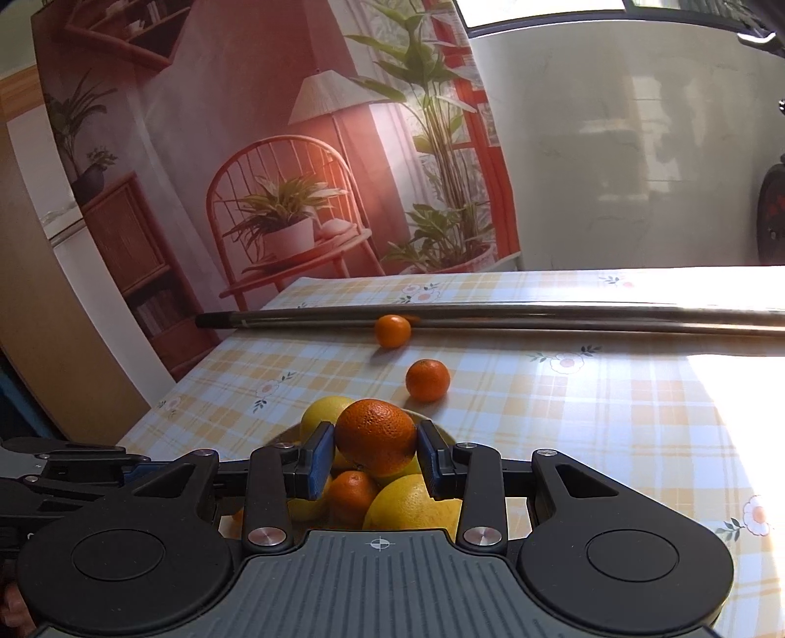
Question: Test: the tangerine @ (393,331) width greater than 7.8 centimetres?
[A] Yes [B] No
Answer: [B]

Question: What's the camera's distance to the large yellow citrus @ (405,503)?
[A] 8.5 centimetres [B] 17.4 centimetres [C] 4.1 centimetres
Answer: [B]

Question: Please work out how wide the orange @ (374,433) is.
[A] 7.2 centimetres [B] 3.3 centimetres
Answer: [B]

